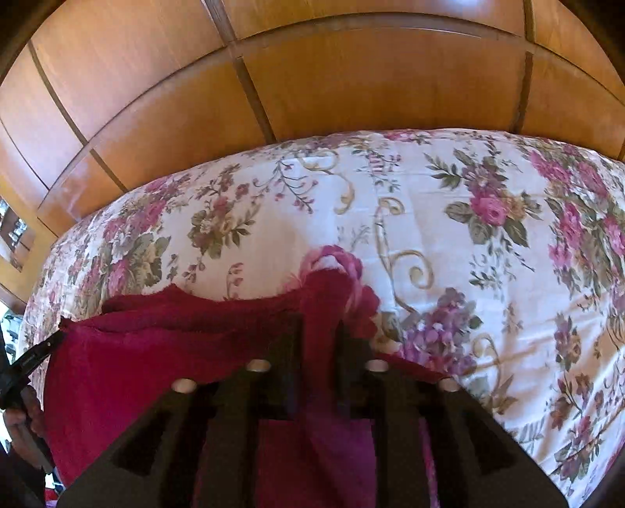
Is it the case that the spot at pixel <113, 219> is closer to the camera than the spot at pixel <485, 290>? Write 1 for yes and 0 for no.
0

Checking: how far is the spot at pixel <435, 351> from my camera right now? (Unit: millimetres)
116

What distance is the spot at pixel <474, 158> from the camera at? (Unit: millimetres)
175

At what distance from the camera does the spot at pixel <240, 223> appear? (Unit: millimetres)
200

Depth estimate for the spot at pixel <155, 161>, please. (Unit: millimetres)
350

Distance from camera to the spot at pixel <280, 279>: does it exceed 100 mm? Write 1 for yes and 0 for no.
1

